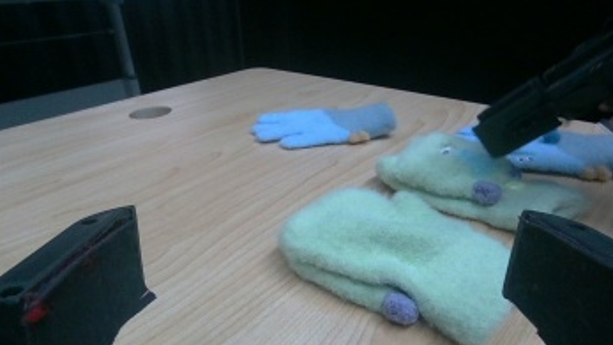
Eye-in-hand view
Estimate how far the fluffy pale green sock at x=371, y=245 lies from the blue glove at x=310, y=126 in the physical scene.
approximately 20.1 cm
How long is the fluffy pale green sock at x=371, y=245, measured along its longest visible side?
approximately 10.2 cm
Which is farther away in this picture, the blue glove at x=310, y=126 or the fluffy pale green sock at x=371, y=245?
the blue glove
